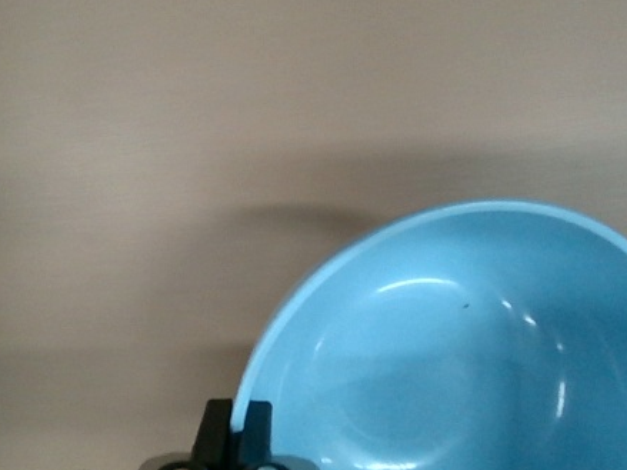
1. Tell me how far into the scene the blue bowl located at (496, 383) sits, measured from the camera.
about 0.182m
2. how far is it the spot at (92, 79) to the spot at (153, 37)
about 0.027m
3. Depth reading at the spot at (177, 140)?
about 0.201m
